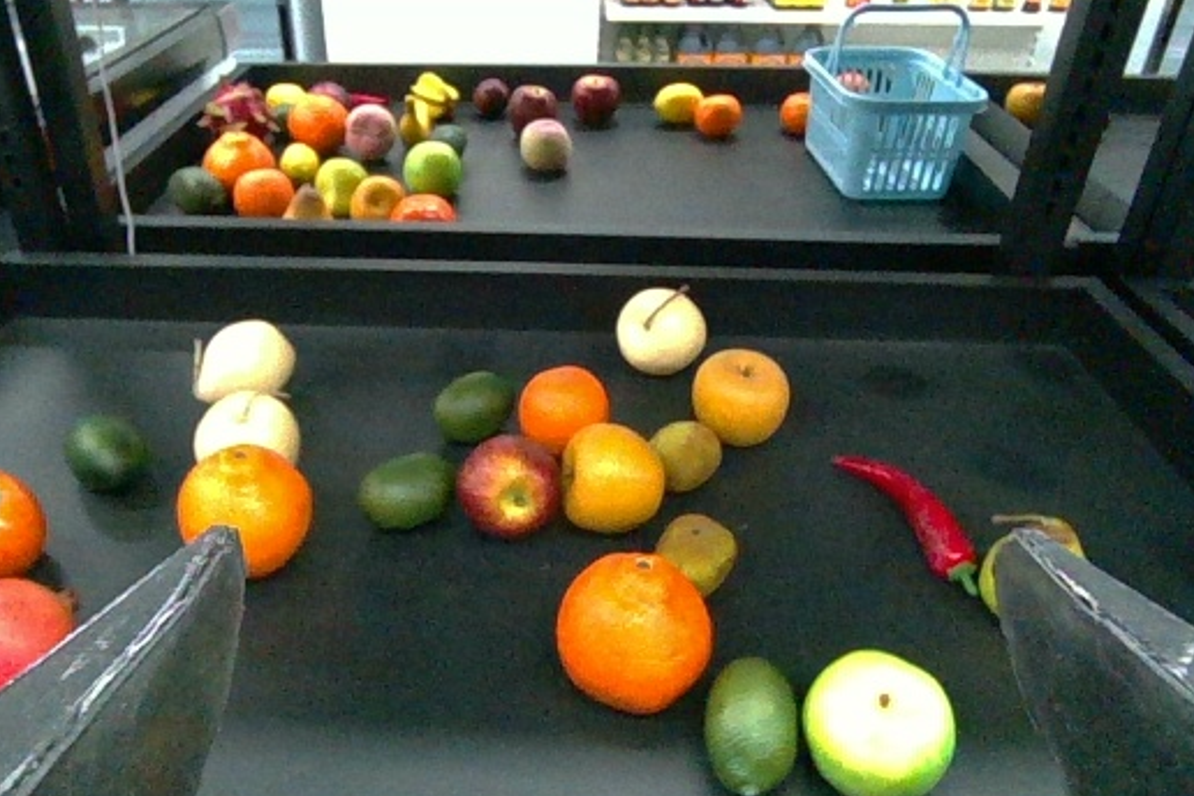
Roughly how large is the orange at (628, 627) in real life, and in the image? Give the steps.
Real size ≈ 9.7 cm
Edge pixels: (577, 576), (689, 688)
Size in pixels = √((689 − 577)² + (688 − 576)²) = 158 px
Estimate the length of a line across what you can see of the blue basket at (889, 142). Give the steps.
Real size ≈ 26.5 cm
Edge pixels: (811, 102), (986, 102)
Size in pixels = 986 − 811 = 175 px
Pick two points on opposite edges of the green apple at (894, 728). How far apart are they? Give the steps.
Real size ≈ 8.4 cm
Edge pixels: (804, 728), (954, 728)
Size in pixels = 954 − 804 = 150 px
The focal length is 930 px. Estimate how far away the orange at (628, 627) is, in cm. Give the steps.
Distance from the camera = focal length × real size ÷ size in pixels = 930 × 9.7 ÷ 158 = 57.1 cm
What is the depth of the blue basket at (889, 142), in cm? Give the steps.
Distance from the camera = focal length × real size ÷ size in pixels = 930 × 26.5 ÷ 175 = 140.8 cm
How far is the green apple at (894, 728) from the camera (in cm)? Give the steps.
Distance from the camera = focal length × real size ÷ size in pixels = 930 × 8.4 ÷ 150 = 52.1 cm
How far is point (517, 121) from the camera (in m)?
1.58
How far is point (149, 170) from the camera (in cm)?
126.3
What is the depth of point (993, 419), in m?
0.87
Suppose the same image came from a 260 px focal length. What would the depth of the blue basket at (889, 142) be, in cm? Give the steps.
Distance from the camera = focal length × real size ÷ size in pixels = 260 × 26.5 ÷ 175 = 39.4 cm
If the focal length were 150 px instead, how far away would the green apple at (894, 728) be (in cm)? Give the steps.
Distance from the camera = focal length × real size ÷ size in pixels = 150 × 8.4 ÷ 150 = 8.4 cm
